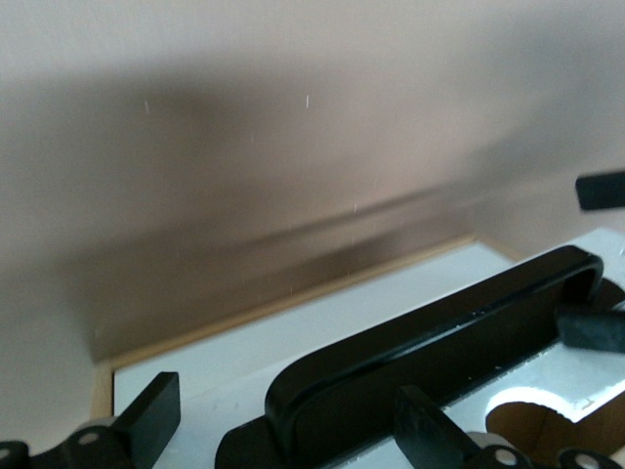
> Estimate the distance between the camera and the handle at (430, 332). (Unit: centimetres)
I'd estimate 14.7 cm.
> Now find how far the surface at (71, 202) is from the surface at (336, 310). (Unit: centimetres)
roughly 19.5 cm
> How far away from the viewer does the surface at (338, 328) sit? (Unit: centimetres)
It's 28.5 cm away.
> Let me know the depth of the surface at (336, 310). (Unit: centimetres)
Roughly 30.4 cm from the viewpoint.
> How far is the handle at (430, 332) from the surface at (324, 98)? (Unit: centimetres)
I get 17.0 cm.
> hey which is further back, the surface at (324, 98) or the surface at (71, 202)
Farther: the surface at (324, 98)
> What is the direct line distance between the surface at (338, 328) and the surface at (349, 89)? (Unit: centimetres)
roughly 17.1 cm
> Has the surface at (349, 89) got more than 10 cm of space between it and the camera? Answer yes or no.
yes
